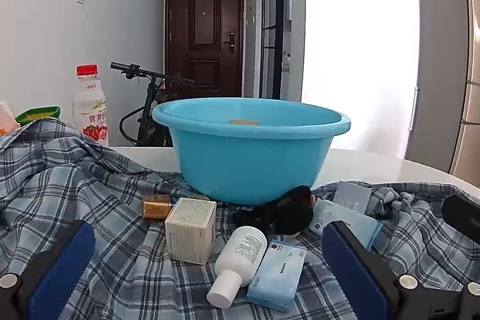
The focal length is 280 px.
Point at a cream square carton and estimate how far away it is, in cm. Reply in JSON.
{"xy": [189, 235], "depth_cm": 25.8}
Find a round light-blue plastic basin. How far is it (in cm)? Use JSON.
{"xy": [250, 160], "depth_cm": 31.8}
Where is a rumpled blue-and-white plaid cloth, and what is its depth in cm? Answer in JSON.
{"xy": [141, 311], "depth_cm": 20.4}
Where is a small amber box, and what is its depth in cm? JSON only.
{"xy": [156, 206], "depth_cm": 31.5}
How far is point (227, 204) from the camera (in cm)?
38.3
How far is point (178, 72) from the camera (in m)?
4.199
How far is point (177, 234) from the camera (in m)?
0.261
